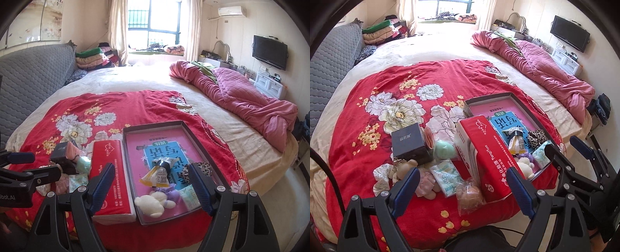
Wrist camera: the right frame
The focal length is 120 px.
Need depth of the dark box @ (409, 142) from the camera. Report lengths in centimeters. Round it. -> Close to 23 cm.
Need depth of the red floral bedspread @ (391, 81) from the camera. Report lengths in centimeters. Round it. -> Close to 43 cm.
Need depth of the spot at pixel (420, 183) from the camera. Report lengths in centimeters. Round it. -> Close to 22 cm.
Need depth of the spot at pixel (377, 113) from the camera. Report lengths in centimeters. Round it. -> Close to 34 cm.
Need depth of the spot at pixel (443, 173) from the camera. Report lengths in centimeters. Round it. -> Close to 24 cm.
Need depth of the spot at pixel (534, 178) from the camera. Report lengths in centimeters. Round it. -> Close to 25 cm.
